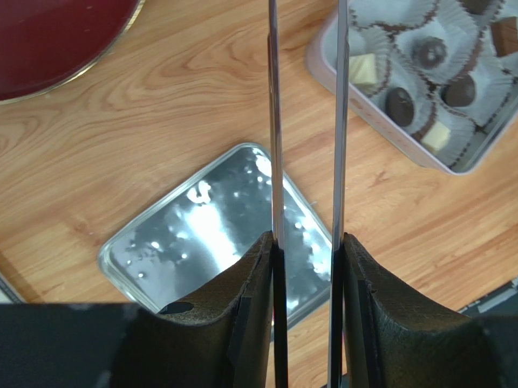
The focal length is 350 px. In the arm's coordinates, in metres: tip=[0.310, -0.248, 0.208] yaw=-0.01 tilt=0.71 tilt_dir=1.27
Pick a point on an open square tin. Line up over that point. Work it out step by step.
Open square tin: pixel (455, 166)
Going straight down, the gripper lands at: (262, 176)
Gap right in the picture ≈ 0.185 m
Gap up in the picture ≈ 0.011 m
Picture right, in the arm's axes = (cos(yaw), sin(yaw)) = (cos(-0.01), sin(-0.01)) = (1.000, -0.010)
Picture up, in the arm's axes = (-sin(yaw), cos(yaw)) = (0.010, 1.000)
Move = gap right * picture right + gap up * picture up = 0.185 * (1.000, -0.010) + 0.011 * (0.010, 1.000) = (0.185, 0.009) m
Goal = tip + move = (0.310, -0.248) + (0.185, 0.009) = (0.495, -0.239) m
Distance to move = sqrt(0.185^2 + 0.009^2) = 0.185 m
Lined up to begin with (within 0.02 m)? 0.185 >= 0.02, so no
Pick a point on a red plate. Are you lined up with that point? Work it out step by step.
Red plate: pixel (33, 40)
Going straight down, the gripper lands at: (262, 176)
Gap right in the picture ≈ -0.174 m
Gap up in the picture ≈ 0.111 m
Picture right, in the arm's axes = (cos(yaw), sin(yaw)) = (cos(-0.01), sin(-0.01)) = (1.000, -0.010)
Picture up, in the arm's axes = (-sin(yaw), cos(yaw)) = (0.010, 1.000)
Move = gap right * picture right + gap up * picture up = -0.174 * (1.000, -0.010) + 0.111 * (0.010, 1.000) = (-0.173, 0.113) m
Goal = tip + move = (0.310, -0.248) + (-0.173, 0.113) = (0.137, -0.135) m
Distance to move = sqrt((-0.173)^2 + 0.113^2) = 0.207 m
Lined up (within 0.02 m)? 0.207 >= 0.02, so no
